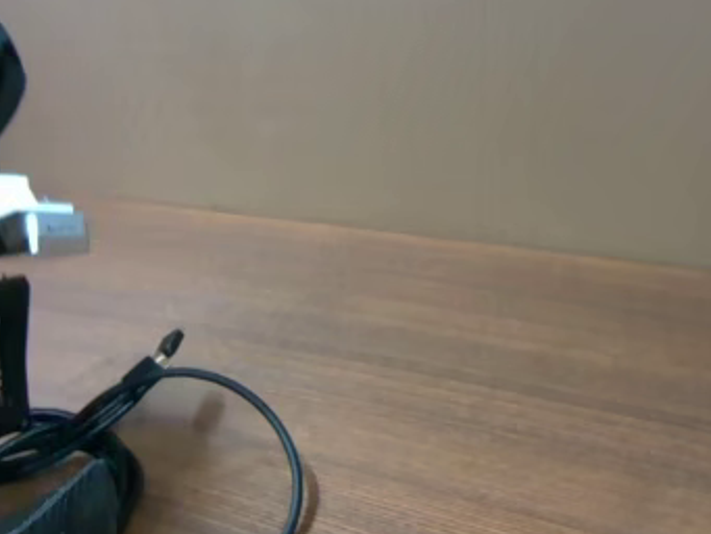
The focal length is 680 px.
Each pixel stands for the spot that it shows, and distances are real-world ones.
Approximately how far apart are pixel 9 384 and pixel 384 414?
0.206m

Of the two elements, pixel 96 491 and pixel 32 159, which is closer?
pixel 96 491

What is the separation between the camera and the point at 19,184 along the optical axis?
16.88 inches

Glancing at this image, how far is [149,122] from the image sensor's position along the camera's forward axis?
0.788 meters

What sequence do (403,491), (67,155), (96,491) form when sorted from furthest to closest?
(67,155) → (403,491) → (96,491)

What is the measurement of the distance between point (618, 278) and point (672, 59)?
0.186 metres

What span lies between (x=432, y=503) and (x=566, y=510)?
0.225 feet

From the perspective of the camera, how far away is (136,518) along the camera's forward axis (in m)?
0.365

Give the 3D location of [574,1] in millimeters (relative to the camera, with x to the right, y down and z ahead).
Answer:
(179, -217, 531)

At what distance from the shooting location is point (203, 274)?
0.638 m

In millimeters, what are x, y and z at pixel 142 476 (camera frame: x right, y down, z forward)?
(-114, 115, 387)

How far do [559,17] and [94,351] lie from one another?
0.449 meters

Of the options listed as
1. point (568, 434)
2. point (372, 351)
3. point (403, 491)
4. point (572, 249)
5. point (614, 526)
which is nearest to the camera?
point (614, 526)

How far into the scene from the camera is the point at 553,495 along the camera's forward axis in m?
0.345

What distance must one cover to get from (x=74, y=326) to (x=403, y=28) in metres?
0.374

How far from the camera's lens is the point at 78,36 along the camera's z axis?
30.76 inches

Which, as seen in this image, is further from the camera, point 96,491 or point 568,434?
point 568,434

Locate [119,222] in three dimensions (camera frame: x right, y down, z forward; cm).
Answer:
(-25.3, -4.9, 77.8)

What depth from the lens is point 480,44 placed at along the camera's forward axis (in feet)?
1.909

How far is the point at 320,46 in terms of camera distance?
654 millimetres

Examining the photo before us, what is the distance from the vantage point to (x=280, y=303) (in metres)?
0.573

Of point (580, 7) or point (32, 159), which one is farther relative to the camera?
point (32, 159)

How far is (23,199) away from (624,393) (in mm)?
382
